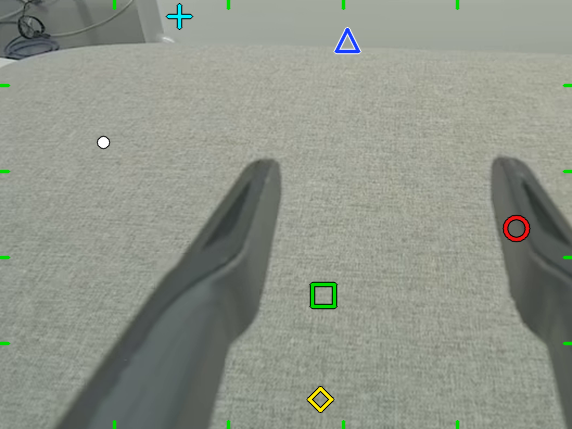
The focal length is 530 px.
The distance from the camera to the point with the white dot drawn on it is 32.6 cm.
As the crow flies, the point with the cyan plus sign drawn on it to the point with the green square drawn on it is 57.3 cm.
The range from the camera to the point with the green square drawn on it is 22.6 cm.
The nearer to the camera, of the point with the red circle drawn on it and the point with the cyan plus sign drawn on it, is the point with the red circle drawn on it.
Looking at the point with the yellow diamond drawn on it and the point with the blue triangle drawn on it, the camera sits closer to the point with the yellow diamond drawn on it.
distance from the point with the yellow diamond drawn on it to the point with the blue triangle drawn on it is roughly 54.8 cm
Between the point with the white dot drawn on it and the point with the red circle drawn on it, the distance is 28.4 cm.
